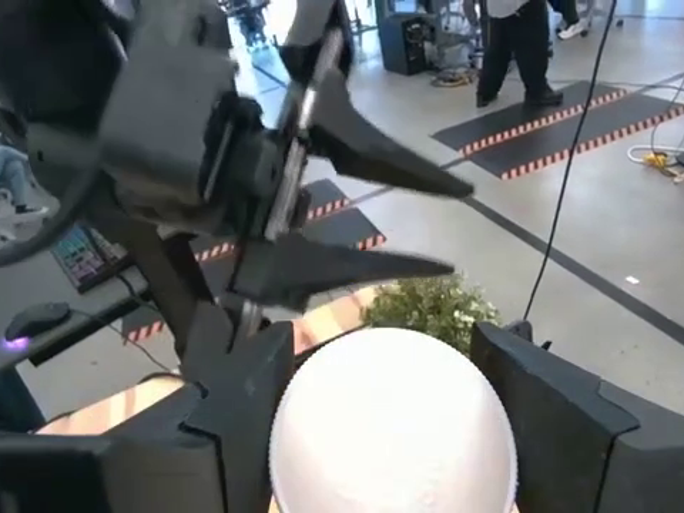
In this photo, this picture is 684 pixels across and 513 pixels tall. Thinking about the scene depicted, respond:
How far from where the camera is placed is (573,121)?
10.669 feet

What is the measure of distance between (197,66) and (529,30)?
378.6 cm

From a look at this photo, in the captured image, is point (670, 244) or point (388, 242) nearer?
point (670, 244)

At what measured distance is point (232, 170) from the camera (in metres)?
0.193

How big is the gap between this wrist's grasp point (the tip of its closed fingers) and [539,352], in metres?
0.035

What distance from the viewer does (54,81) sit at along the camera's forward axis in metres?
0.183

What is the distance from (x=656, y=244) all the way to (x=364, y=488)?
2.429 meters

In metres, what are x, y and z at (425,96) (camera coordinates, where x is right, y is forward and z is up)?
(0.796, 4.413, 1.530)

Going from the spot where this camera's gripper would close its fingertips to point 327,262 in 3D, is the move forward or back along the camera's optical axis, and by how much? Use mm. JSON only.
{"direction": "forward", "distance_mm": 85}

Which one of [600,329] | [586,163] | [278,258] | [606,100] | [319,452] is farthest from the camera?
[606,100]

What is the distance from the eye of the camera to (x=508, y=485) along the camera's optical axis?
0.078 metres

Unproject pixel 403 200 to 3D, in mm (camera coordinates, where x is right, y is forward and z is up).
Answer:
(387, 2896, 351)

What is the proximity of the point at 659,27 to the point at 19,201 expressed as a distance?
5.648 meters

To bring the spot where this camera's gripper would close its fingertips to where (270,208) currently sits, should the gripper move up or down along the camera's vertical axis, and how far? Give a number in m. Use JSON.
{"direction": "up", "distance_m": 0.040}

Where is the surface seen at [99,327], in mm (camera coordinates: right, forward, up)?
(-496, 942, -144)

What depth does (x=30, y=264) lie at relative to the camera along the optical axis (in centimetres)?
117.4

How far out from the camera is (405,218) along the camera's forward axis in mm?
2714

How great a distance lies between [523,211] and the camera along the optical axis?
98.47 inches

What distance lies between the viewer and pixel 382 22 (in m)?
4.931

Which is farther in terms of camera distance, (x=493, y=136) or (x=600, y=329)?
(x=493, y=136)

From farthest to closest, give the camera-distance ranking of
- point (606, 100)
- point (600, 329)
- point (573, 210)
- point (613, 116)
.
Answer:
point (606, 100), point (613, 116), point (573, 210), point (600, 329)

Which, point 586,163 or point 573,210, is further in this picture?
point 586,163

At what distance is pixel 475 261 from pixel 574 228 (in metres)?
0.541

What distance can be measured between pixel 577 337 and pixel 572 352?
0.089m

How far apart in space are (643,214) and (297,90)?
8.339 ft

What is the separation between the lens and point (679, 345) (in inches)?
63.44

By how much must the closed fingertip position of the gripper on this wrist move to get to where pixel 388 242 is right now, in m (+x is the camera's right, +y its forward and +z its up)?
(0.243, 2.438, 0.093)
